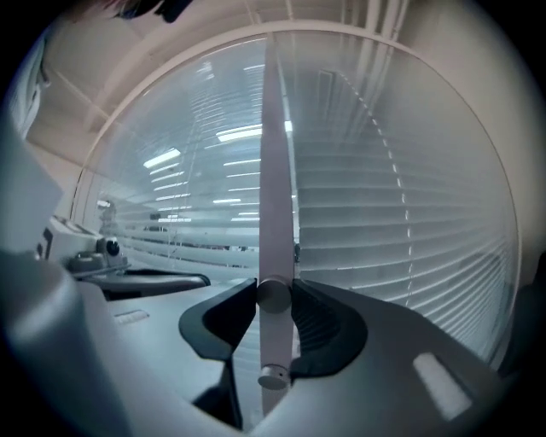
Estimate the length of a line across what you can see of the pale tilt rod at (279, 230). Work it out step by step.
Actual size ~ 3.3 cm
Edge pixels: (259, 230), (292, 230)
Apparent size = 292 - 259 = 33 px
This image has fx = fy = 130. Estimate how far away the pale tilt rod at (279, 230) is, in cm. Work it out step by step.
Distance = focal length * actual size / apparent size = 130 * 3.3 / 33 = 13.0 cm
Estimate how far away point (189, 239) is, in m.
0.169
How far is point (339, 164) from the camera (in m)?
0.148
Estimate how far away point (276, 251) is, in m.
0.121
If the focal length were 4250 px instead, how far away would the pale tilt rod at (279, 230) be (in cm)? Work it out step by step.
Distance = focal length * actual size / apparent size = 4250 * 3.3 / 33 = 425.0 cm
